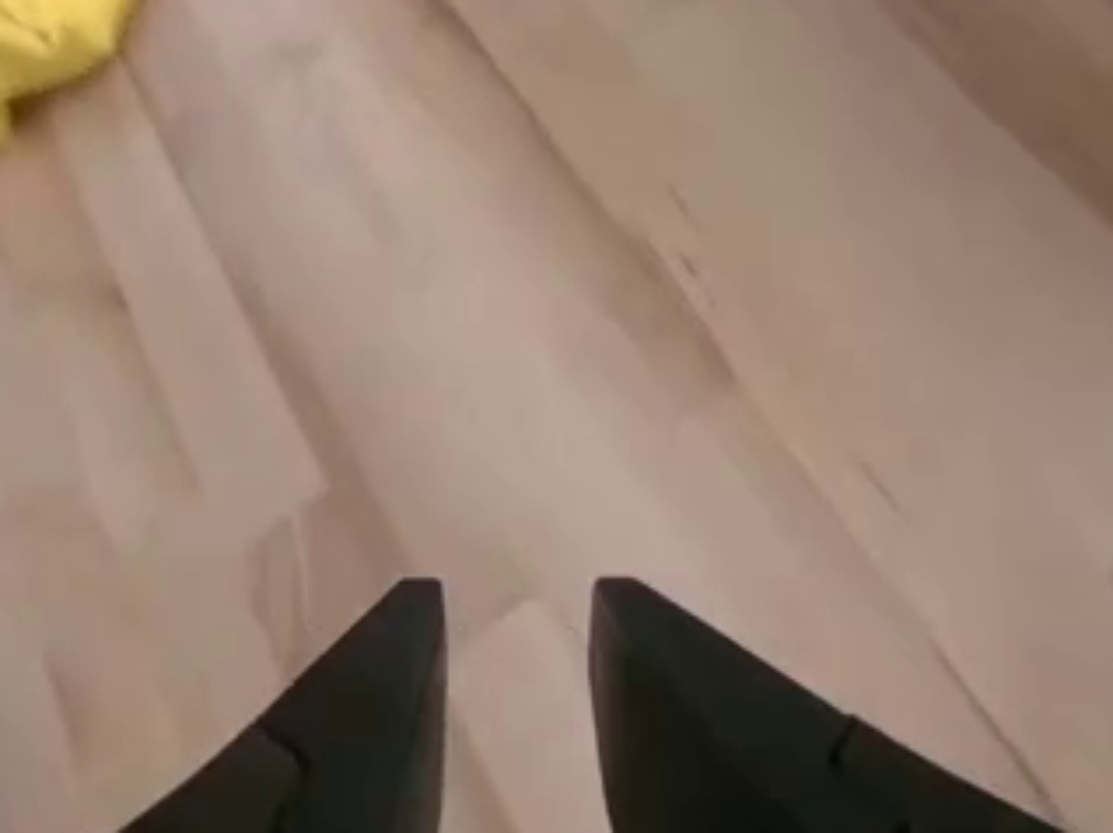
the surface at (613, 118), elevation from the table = 0 millimeters
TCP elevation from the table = 245 millimeters
